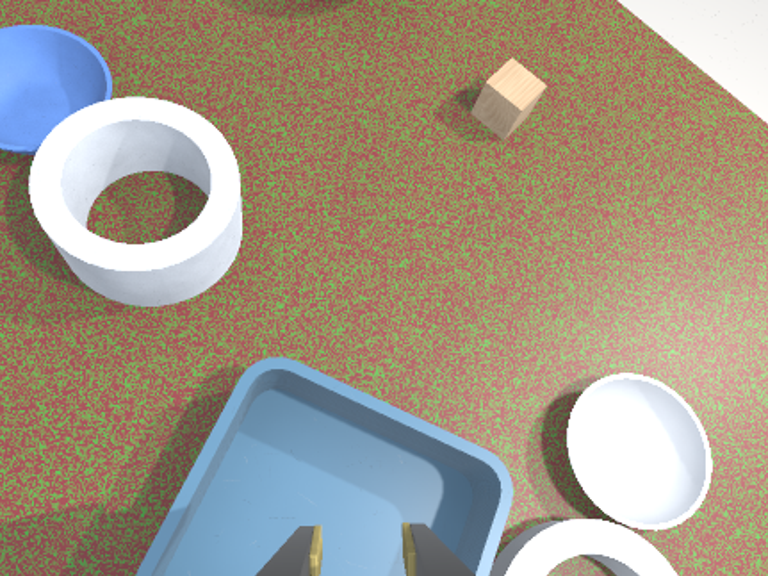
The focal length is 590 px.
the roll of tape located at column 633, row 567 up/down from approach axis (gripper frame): 8 cm down
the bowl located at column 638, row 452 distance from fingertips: 26 cm
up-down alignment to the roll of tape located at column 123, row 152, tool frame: 14 cm up
